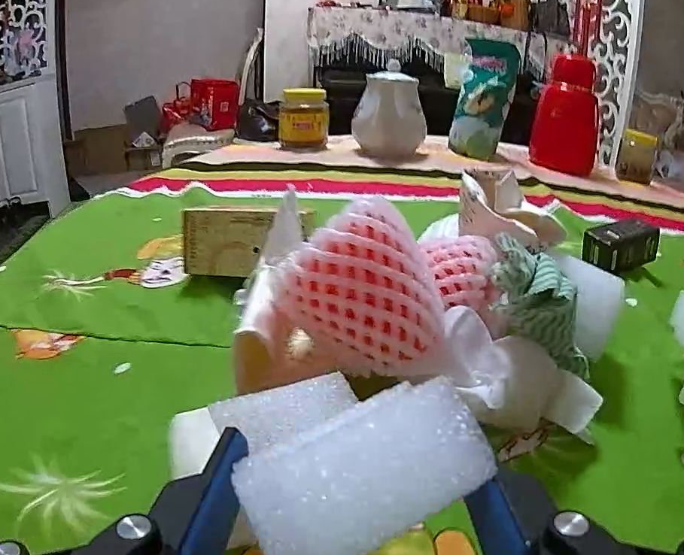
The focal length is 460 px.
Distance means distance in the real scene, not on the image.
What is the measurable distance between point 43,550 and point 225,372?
0.486 feet

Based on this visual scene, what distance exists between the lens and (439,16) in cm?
223.2

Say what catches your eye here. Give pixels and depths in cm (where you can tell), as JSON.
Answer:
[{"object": "white foam block", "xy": [363, 490], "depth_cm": 9.1}, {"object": "wooden-looking box", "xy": [228, 238], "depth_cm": 34.5}, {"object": "green tablecloth", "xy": [55, 355], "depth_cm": 26.9}, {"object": "pink foam fruit net", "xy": [371, 287]}]

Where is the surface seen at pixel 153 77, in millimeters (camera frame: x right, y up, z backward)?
(-1582, 1719, -3456)

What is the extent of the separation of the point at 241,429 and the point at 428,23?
2597 mm

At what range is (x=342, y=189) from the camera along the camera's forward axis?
1.955 ft

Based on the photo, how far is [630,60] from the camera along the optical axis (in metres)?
1.90

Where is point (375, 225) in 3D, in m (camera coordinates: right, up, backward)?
(0.015, 0.023, -0.204)

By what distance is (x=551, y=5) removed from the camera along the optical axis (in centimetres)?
227.8

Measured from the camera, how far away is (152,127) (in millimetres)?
3626

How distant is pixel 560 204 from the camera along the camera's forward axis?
1.846 feet

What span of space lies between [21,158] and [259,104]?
5.469 ft

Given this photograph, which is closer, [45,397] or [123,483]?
[123,483]

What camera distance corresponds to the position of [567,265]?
254 mm

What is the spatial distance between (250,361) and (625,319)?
310 mm

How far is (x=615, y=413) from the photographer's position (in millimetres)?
239

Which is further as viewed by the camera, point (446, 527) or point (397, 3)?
point (397, 3)

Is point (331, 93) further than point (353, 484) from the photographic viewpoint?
Yes
